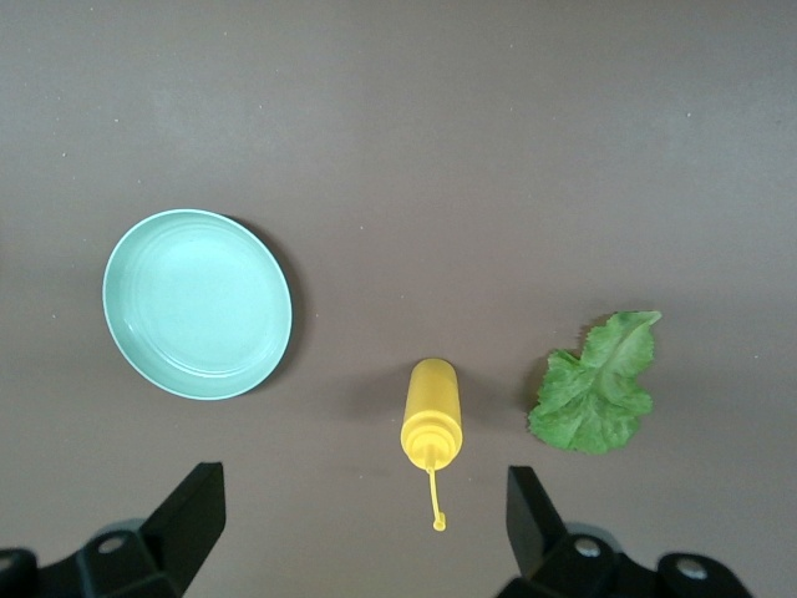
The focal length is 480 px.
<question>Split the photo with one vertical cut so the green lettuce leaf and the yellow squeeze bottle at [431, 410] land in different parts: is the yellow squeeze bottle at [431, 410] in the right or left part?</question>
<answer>left</answer>
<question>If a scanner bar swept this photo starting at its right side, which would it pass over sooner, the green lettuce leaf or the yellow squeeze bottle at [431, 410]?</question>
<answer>the green lettuce leaf</answer>
